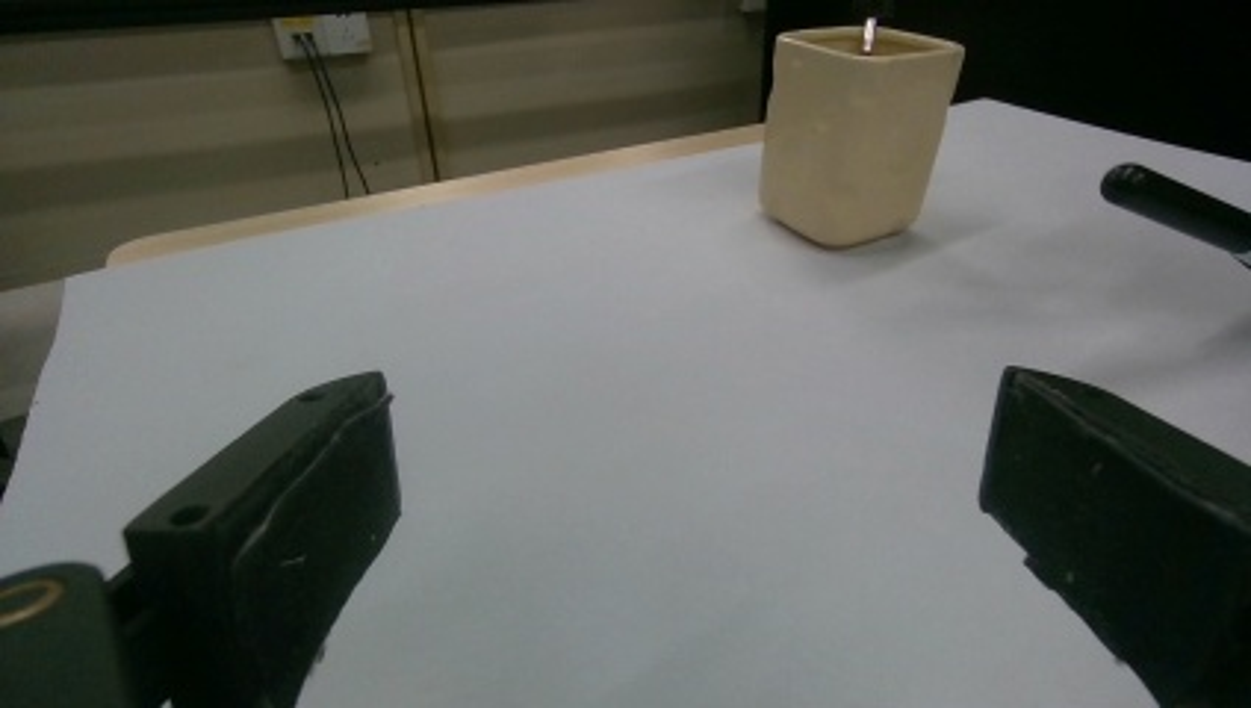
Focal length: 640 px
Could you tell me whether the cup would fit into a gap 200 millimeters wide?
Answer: yes
